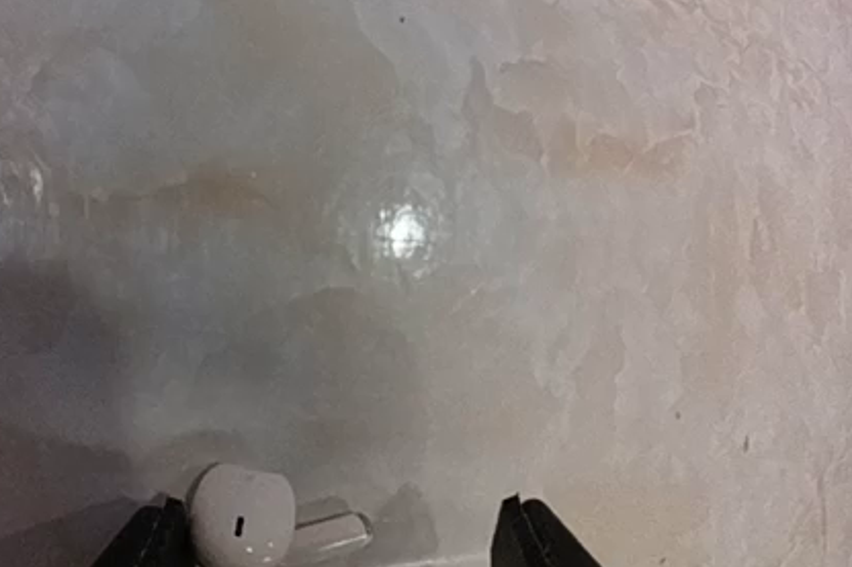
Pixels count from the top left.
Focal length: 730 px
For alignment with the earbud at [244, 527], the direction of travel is left.
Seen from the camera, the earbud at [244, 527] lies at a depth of 9.7 cm.
